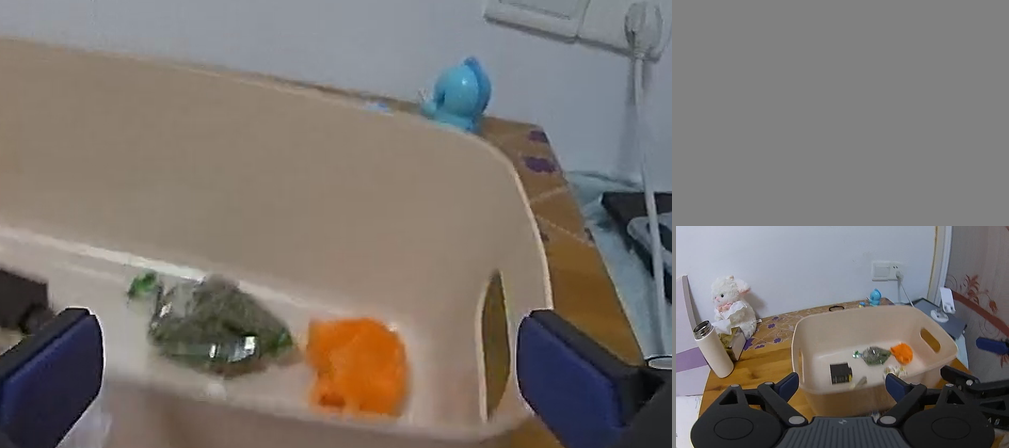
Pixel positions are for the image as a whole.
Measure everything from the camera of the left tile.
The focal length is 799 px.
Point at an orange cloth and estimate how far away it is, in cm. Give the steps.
Pixel: (359, 363)
Edge pixels: (309, 368), (409, 368)
Apparent size = 409 - 309 = 100 px
Physical size ≈ 4.6 cm
Distance = focal length · physical size / apparent size = 799 · 4.6 / 100 = 36.8 cm
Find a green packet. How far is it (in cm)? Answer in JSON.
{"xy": [220, 325], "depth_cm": 35.7}
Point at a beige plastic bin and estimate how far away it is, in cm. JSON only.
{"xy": [220, 137], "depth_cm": 39.0}
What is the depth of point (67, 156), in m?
0.40
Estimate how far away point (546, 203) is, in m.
0.59
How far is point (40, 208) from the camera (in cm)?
41.6
